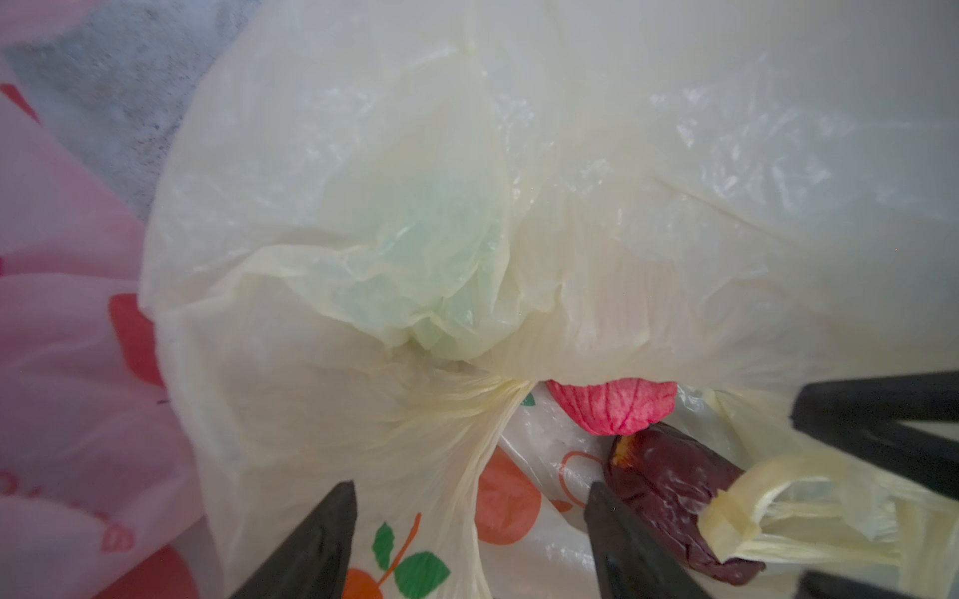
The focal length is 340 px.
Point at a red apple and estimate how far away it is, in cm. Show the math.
Position in the image: (618, 410)
Edges: (561, 407), (675, 407)
Size in pixels = 675 - 561 = 114 px
Real size ≈ 5.4 cm
Distance from the camera = focal length * real size / size in pixels = 340 * 5.4 / 114 = 16.1 cm
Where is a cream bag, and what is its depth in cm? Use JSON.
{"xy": [362, 155], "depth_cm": 8.0}
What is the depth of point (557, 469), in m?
0.190
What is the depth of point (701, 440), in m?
0.213
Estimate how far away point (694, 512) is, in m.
0.161
